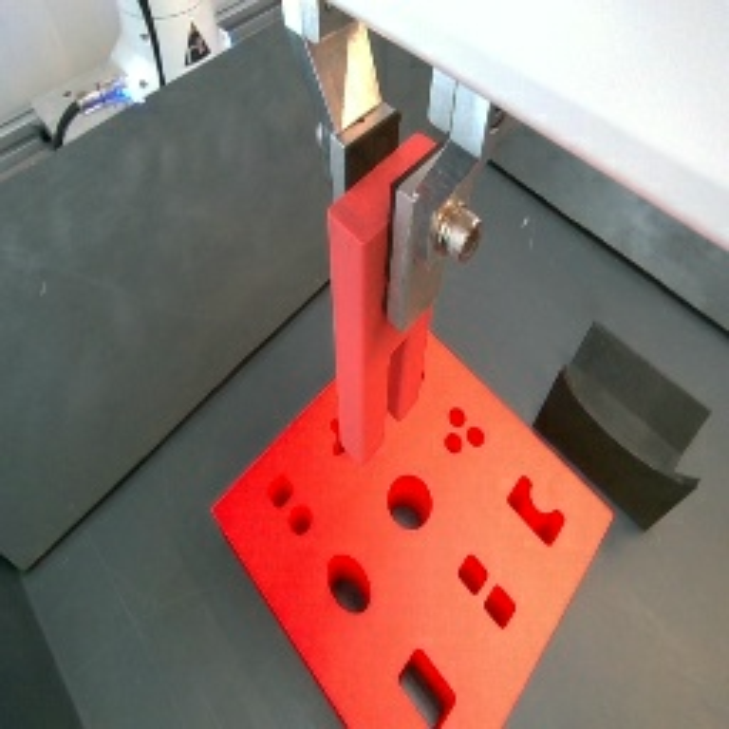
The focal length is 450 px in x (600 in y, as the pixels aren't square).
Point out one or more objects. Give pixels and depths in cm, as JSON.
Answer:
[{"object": "big flat red block", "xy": [431, 542], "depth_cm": 34.3}]

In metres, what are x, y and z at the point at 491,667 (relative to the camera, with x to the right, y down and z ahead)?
(0.093, 0.155, 0.305)

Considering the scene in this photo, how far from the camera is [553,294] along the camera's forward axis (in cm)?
51.9

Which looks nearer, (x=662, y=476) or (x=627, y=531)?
(x=662, y=476)

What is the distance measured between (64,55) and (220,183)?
459mm

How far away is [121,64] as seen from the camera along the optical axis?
0.63 m

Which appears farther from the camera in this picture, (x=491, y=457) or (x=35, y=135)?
(x=35, y=135)

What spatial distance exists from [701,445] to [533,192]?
0.30 meters

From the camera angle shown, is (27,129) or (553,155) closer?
(553,155)

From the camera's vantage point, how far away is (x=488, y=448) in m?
0.38

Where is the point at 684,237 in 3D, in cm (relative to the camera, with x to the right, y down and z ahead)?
(37.7, -11.2, 50.6)

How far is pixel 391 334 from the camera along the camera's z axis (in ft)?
0.53

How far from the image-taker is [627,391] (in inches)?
17.53

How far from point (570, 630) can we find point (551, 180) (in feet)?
1.36

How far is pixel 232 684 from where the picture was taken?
0.34 metres

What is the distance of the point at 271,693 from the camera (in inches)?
13.39

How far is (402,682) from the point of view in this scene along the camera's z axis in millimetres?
340

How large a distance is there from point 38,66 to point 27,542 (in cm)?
52.5
